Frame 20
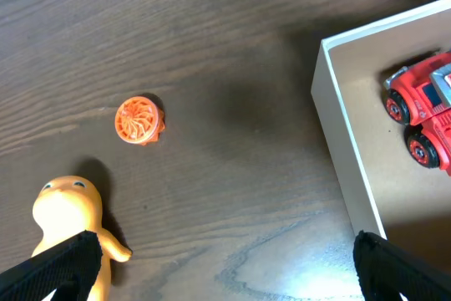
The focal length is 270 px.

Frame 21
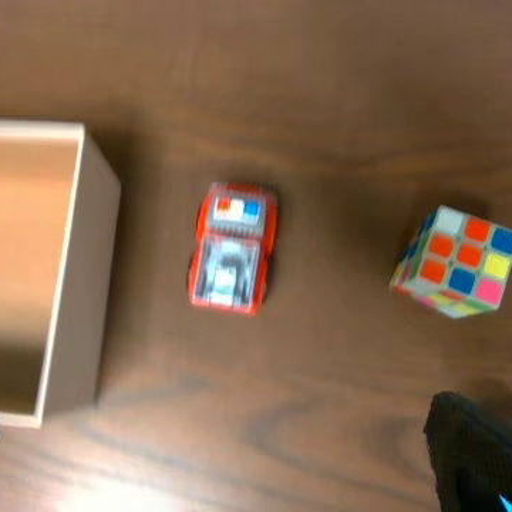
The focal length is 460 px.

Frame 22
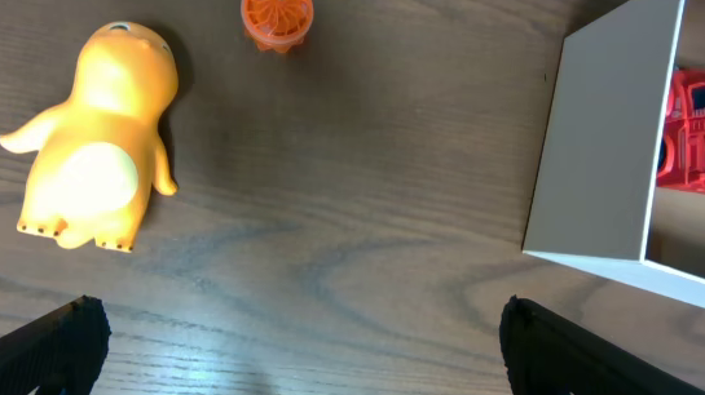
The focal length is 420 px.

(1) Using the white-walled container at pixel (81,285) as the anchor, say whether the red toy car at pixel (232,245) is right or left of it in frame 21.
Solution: Right.
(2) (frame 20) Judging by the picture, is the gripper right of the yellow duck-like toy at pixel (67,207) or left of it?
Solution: Right.
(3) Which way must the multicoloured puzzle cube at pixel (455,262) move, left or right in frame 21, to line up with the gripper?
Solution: Left.
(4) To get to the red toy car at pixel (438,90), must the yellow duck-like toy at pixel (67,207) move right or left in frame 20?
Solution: Right.
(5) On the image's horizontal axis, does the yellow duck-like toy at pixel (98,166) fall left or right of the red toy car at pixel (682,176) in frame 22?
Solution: Left.
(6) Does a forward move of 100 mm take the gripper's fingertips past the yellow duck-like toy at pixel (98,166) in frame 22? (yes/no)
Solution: No.
